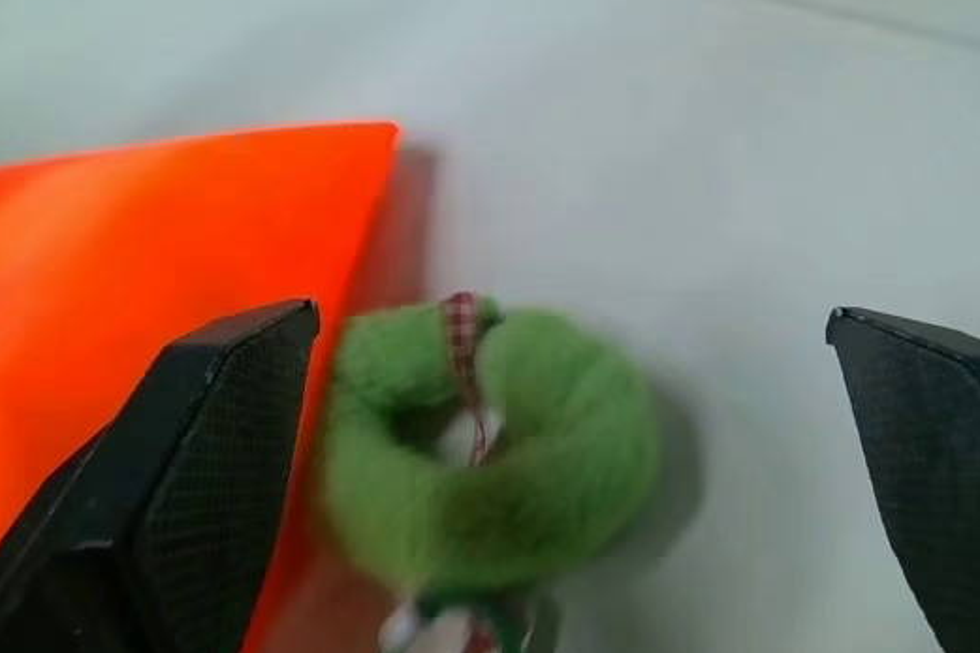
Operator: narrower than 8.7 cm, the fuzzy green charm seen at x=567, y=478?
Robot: Yes
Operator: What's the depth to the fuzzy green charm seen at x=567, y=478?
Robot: 116 mm
